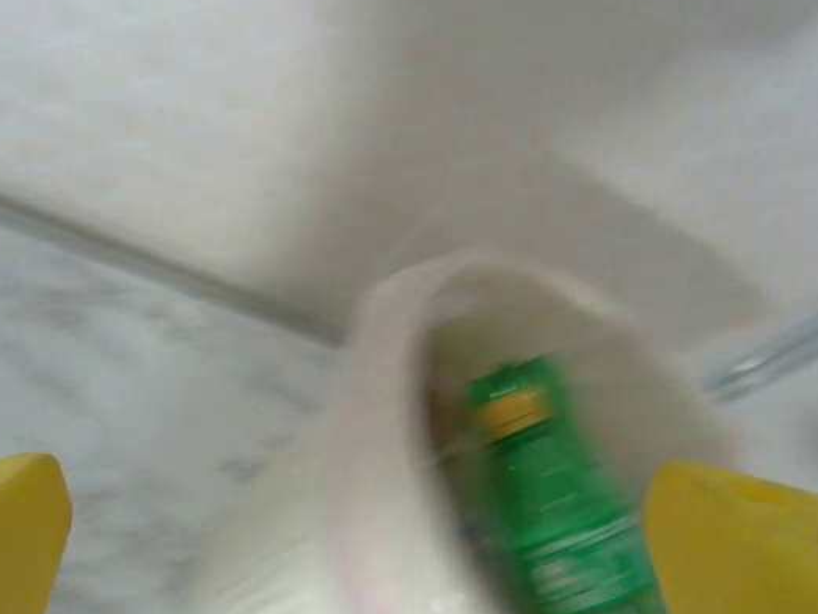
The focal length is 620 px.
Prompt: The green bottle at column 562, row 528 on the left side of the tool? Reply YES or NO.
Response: NO

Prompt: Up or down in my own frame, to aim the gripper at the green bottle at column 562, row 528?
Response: down

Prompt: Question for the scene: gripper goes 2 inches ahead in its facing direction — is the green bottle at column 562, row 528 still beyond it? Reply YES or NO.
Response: YES

